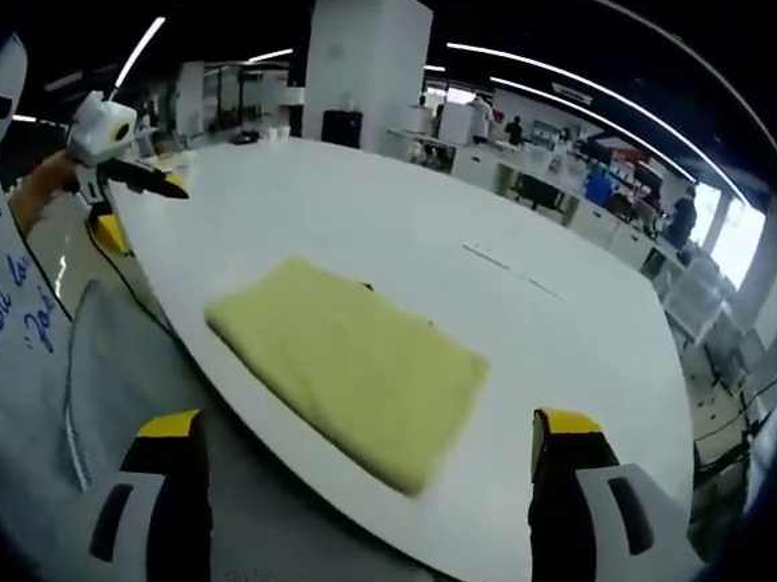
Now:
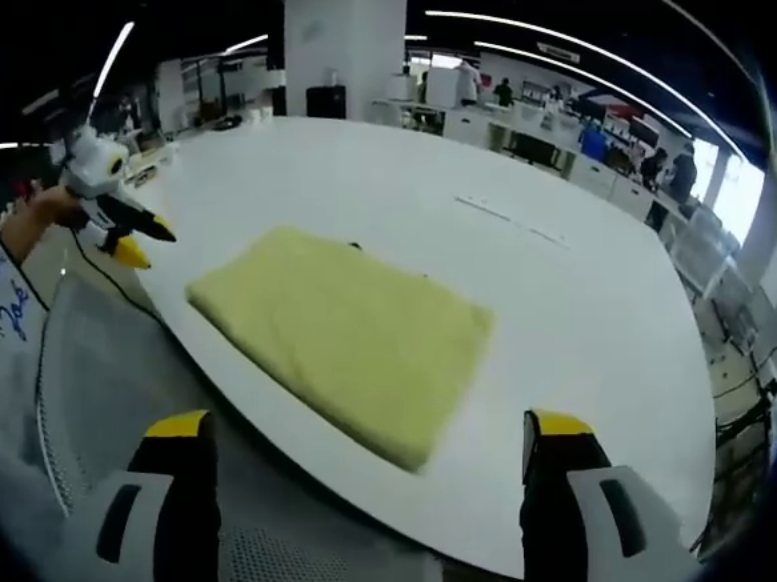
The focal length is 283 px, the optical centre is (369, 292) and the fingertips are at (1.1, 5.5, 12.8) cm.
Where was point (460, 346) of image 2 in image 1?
[457, 390]
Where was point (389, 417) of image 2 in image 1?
[391, 447]
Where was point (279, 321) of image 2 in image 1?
[294, 354]
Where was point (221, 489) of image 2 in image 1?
[217, 494]
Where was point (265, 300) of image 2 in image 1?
[281, 331]
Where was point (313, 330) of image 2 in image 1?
[327, 366]
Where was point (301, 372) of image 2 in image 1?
[315, 404]
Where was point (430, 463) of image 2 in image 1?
[427, 491]
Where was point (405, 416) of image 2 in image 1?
[405, 447]
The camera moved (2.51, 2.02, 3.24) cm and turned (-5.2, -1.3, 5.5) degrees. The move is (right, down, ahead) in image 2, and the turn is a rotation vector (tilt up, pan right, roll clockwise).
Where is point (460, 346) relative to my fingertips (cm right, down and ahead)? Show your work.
Same point in image 1: (457, 390)
Lens distortion: small
With the camera's turn undone = (457, 390) rotated by (5.2, 1.3, -5.5) degrees = (469, 354)
Shift in x = 469 - 460 = 9 px, too small to triangulate
Estimated depth ≈ 29.6 cm
Right of the camera ≈ 10.0 cm
Down from the camera ≈ 6.0 cm
Offset = (right, down, depth) - fingertips = (10.0, 6.0, 29.6) - (1.1, 5.5, 12.8) = (8.9, 0.5, 16.8) cm
Between the fingers? no
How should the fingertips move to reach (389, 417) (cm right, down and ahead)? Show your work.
Same point in image 1: (391, 447)
Lens distortion: too large to triangulate
Estimated depth ≈ 23.4 cm
Right of the camera ≈ 1.8 cm
Down from the camera ≈ 11.1 cm
Offset = (right, down, depth) - fingertips = (1.8, 11.1, 23.4) - (1.1, 5.5, 12.8) = (0.7, 5.6, 10.6) cm
Between the fingers? no
